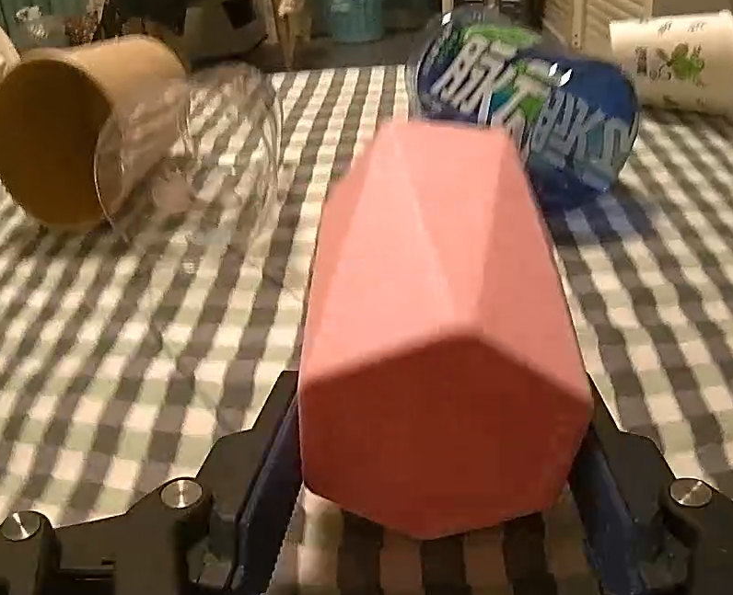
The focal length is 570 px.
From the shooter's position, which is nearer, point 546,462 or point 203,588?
point 203,588

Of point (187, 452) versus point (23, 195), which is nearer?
point (187, 452)

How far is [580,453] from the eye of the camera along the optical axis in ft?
0.311

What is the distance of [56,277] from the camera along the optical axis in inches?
8.78

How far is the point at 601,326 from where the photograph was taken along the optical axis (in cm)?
17.4

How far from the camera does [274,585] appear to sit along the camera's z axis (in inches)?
4.67

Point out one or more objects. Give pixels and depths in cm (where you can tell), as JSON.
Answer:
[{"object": "clear glass", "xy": [197, 155]}, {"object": "white printed cup", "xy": [680, 61], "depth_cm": 27.7}, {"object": "brown paper cup", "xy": [73, 142], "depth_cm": 28.3}, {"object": "blue cup", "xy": [529, 114], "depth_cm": 19.9}, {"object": "pink cup", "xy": [441, 293], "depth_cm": 9.0}]

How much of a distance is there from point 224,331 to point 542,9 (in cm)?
247.3

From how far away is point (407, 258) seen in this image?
101 mm

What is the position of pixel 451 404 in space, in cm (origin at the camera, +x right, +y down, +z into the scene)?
(1.3, 1.7, 9.0)

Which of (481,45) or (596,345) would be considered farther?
(481,45)

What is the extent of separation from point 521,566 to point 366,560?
0.035m

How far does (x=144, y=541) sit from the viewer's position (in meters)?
0.071

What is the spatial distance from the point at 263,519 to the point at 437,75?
0.735ft

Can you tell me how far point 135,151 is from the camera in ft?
0.751

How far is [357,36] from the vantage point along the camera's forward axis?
2353 mm

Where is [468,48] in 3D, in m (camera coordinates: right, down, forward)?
(0.045, -0.113, 0.237)

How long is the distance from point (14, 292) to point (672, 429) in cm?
25.5
